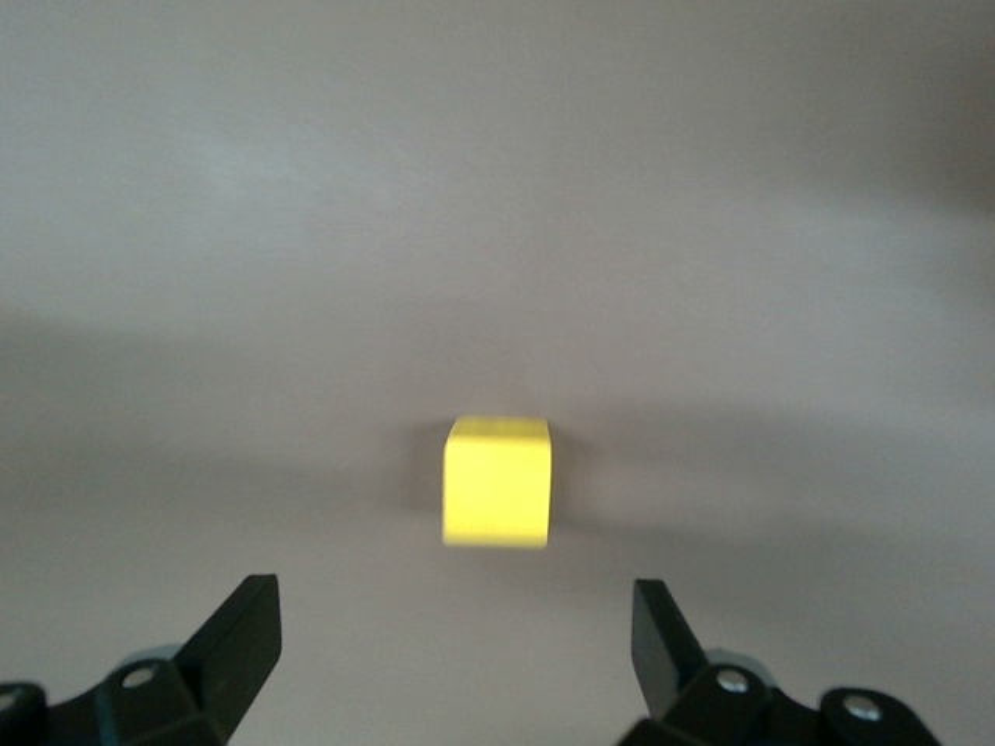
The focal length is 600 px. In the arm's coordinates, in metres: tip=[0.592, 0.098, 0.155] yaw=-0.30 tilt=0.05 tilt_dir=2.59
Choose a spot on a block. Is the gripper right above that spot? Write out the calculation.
Block: pixel (498, 484)
Spot straight below the gripper: (487, 478)
Error right in the image ≈ 0.005 m
Error up in the image ≈ -0.003 m
Image right, in the arm's axes = (cos(yaw), sin(yaw)) = (cos(-0.30), sin(-0.30)) = (0.955, -0.296)
Image up, in the arm's axes = (-sin(yaw), cos(yaw)) = (0.296, 0.955)
Move = error right * image right + error up * image up = 0.005 * (0.955, -0.296) + (-0.003) * (0.296, 0.955) = (0.004, -0.004) m
Target = tip + move = (0.592, 0.098) + (0.004, -0.004) = (0.596, 0.094) m
Length of the move = sqrt(0.004^2 + (-0.004)^2) = 0.006 m
Lined up (within 0.02 m)? 0.006 < 0.02, so yes
